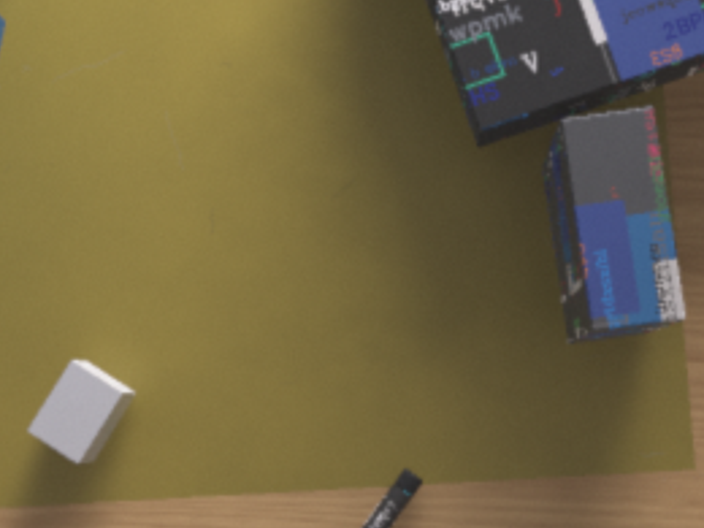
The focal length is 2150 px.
deeper object, the box at (x=613, y=226) vs the point at (x=90, y=448) - The point at (x=90, y=448)
the block at (x=82, y=412) range from camera - 104.2 cm
camera range to the point at (x=467, y=25) - 102.1 cm
the box at (x=613, y=226) to the block at (x=82, y=412) dist - 29.2 cm
camera depth of the point at (x=686, y=285) - 107.8 cm
